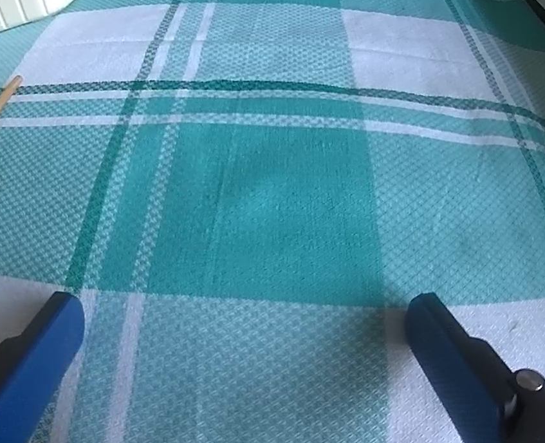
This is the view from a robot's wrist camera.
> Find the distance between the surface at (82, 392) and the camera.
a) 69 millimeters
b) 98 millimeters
b) 98 millimeters
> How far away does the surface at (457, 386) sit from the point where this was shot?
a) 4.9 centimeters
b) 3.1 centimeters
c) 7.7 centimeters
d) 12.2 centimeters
c) 7.7 centimeters
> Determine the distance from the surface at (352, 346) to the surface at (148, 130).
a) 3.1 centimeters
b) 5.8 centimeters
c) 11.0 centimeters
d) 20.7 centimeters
c) 11.0 centimeters
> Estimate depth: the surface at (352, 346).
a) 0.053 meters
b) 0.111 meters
b) 0.111 meters
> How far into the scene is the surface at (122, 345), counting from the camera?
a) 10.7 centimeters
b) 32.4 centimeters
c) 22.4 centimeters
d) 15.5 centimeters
a) 10.7 centimeters
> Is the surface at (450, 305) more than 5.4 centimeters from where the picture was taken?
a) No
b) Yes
b) Yes
